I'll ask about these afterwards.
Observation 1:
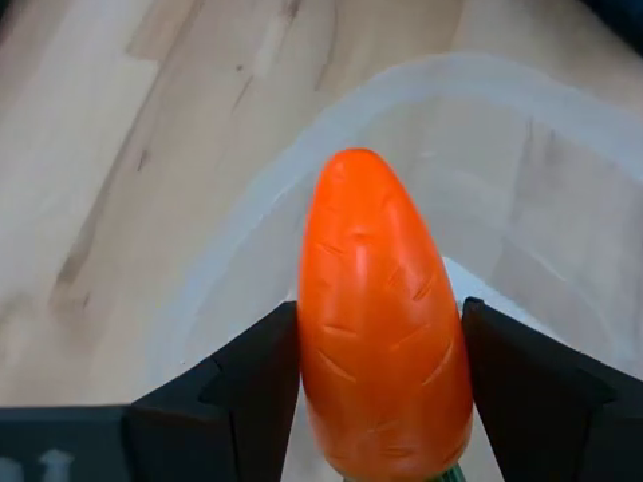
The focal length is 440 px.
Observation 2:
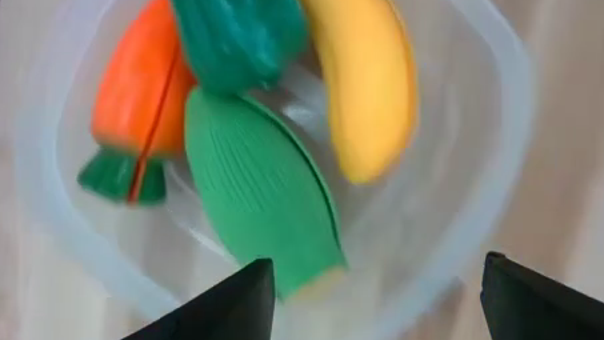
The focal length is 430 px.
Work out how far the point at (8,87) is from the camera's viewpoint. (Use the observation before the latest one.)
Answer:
~8.7 inches
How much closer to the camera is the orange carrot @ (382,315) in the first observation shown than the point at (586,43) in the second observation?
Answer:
4.0 inches
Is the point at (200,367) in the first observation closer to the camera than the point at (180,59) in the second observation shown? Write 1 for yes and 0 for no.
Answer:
1
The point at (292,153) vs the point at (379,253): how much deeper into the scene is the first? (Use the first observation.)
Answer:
~4.4 inches
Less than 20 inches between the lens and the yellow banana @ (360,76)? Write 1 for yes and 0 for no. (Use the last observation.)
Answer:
1
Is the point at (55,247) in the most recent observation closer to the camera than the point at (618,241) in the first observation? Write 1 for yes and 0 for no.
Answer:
0
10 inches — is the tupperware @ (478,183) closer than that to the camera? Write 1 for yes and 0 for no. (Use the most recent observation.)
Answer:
1
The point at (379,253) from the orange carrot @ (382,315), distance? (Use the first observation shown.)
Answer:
~0.5 inches
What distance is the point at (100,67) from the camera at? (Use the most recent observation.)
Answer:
~7.2 inches
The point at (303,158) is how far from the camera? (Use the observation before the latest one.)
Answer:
~7.6 inches
